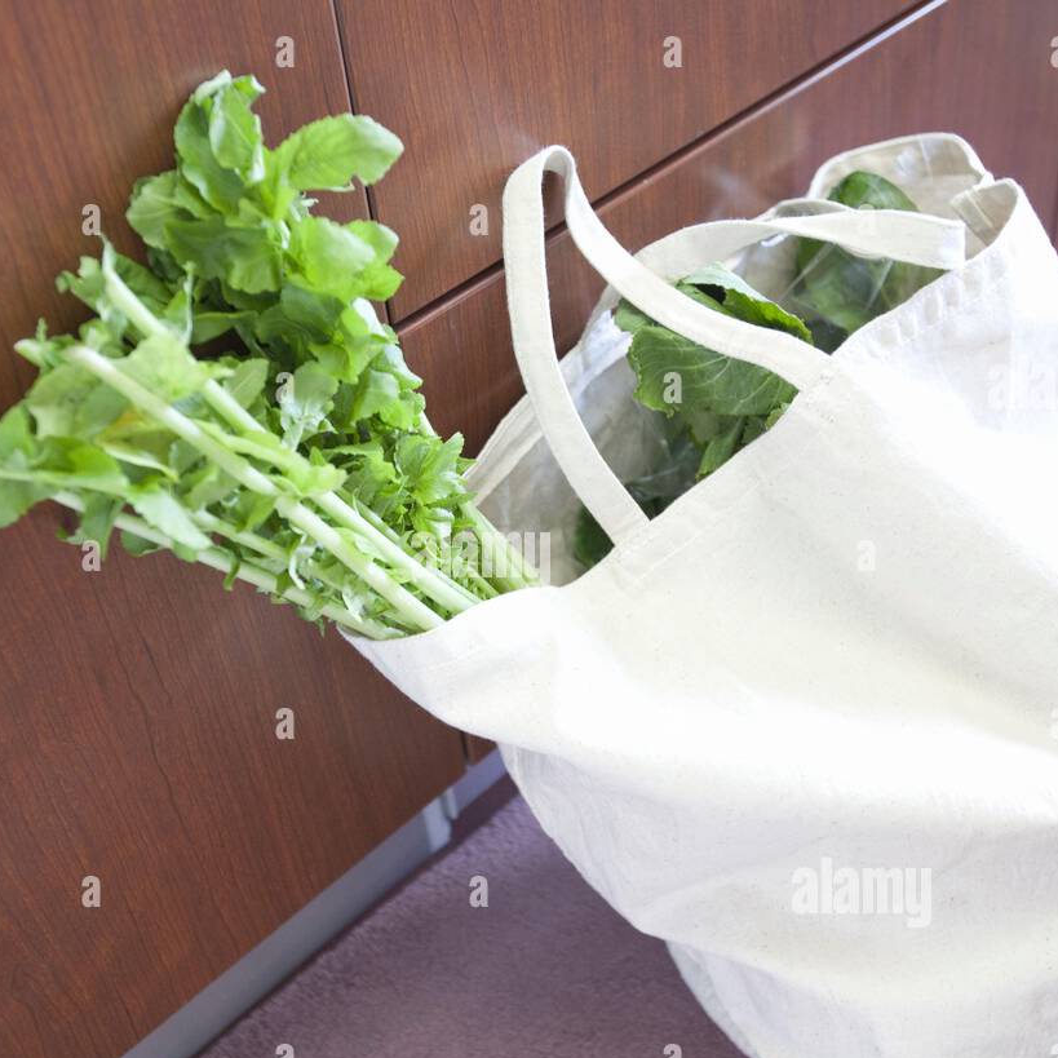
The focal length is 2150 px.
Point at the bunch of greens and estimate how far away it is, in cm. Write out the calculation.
Location: (257, 397)
Opposite edges: (137, 185), (379, 634)
Apparent span = √((379 − 137)² + (634 − 185)²) = 510 px
True span ≈ 21.5 cm
Distance from the camera = focal length × true span / apparent span = 2150 × 21.5 / 510 = 90.6 cm
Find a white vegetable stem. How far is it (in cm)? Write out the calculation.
Location: (252, 425)
Opposite edges: (101, 271), (461, 610)
Apparent span = √((461 − 101)² + (610 − 271)²) = 494 px
True span ≈ 21.5 cm
Distance from the camera = focal length × true span / apparent span = 2150 × 21.5 / 494 = 93.6 cm
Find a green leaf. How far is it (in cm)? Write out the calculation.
Location: (699, 379)
Opposite edges: (627, 357), (788, 401)
Apparent span = √((788 − 627)² + (401 − 357)²) = 167 px
True span ≈ 8.0 cm
Distance from the camera = focal length × true span / apparent span = 2150 × 8.0 / 167 = 103.0 cm
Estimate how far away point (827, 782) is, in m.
0.993
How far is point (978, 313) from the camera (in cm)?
102.4
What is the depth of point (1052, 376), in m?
1.063
